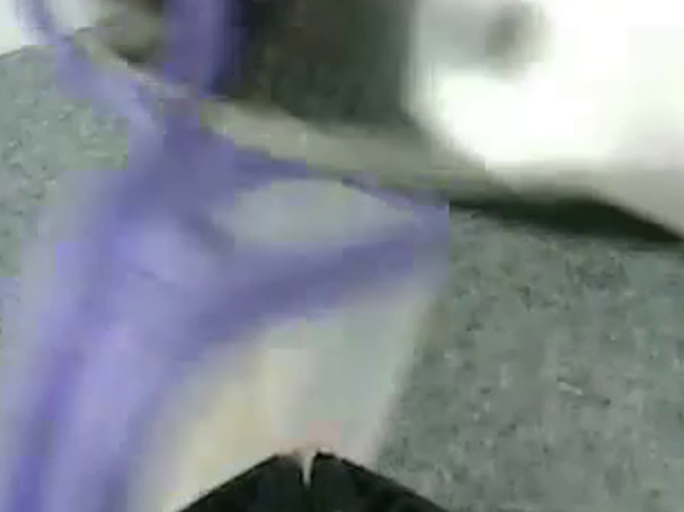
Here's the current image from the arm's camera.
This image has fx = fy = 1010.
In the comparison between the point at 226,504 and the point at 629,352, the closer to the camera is the point at 226,504.
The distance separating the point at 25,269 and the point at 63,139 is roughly 63 mm.
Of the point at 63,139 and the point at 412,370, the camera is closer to the point at 412,370.
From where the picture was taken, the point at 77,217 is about 390 mm away.
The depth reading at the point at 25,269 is 377 mm.
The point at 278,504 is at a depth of 123 mm.
